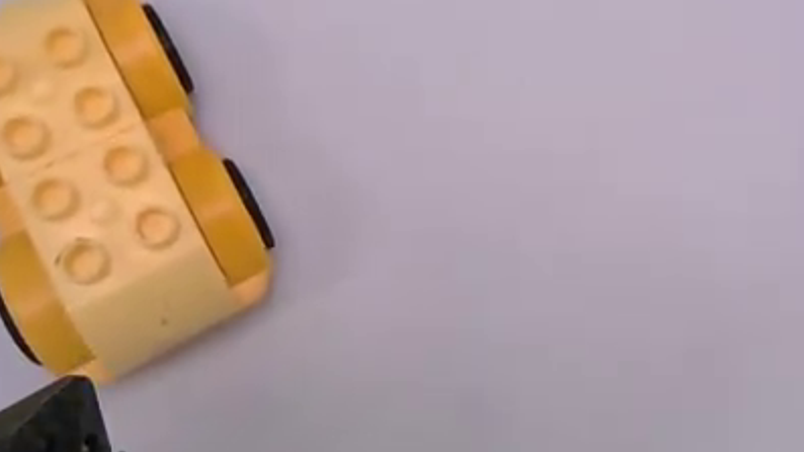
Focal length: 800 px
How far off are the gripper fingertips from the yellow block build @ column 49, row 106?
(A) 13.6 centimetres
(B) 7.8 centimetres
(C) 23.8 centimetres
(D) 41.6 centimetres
A
